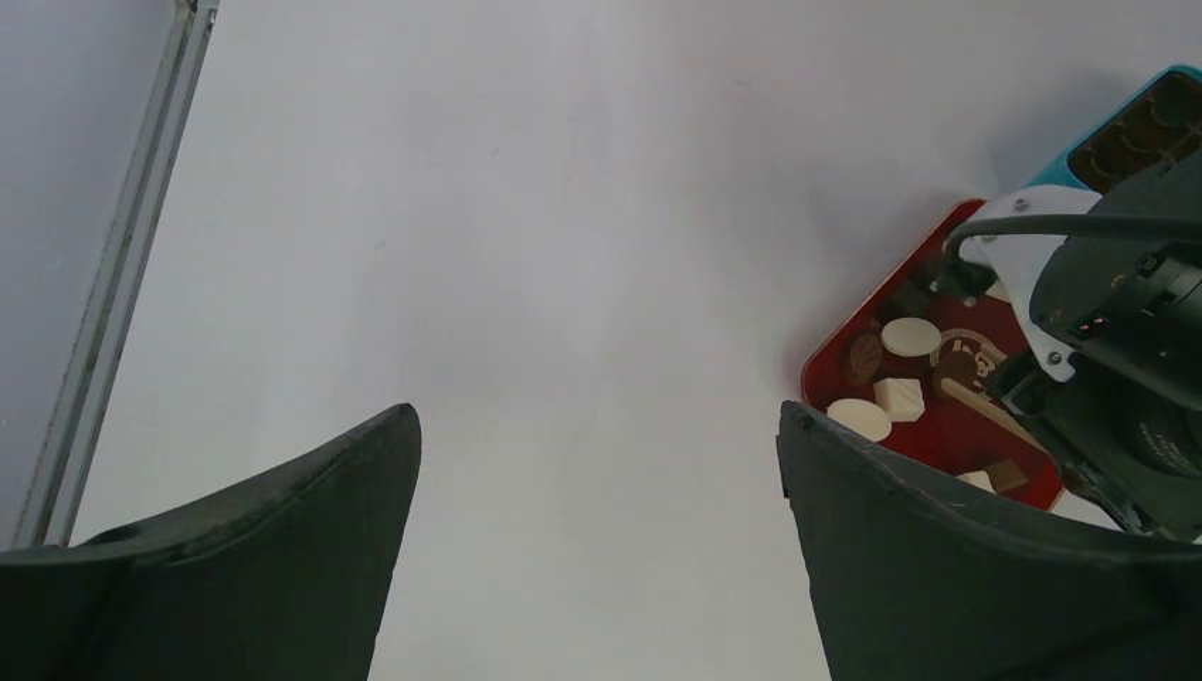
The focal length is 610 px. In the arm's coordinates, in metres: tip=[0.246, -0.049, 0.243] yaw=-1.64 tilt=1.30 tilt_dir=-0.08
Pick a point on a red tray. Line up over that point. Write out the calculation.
Red tray: pixel (953, 440)
Spot straight below the gripper: (579, 534)
Offset right in the image ≈ 0.246 m
Offset up in the image ≈ 0.060 m
Image right, in the arm's axes = (cos(yaw), sin(yaw)) = (cos(-1.64), sin(-1.64)) = (-0.069, -0.998)
Image up, in the arm's axes = (-sin(yaw), cos(yaw)) = (0.998, -0.069)
Move = offset right × image right + offset up × image up = 0.246 × (-0.069, -0.998) + 0.060 × (0.998, -0.069) = (0.043, -0.250) m
New position = tip + move = (0.246, -0.049) + (0.043, -0.250) = (0.289, -0.299) m
Length of the move = √(0.043² + (-0.250)²) = 0.254 m
Lined up before moving (within 0.02 m)? 0.254 ≥ 0.02, so no
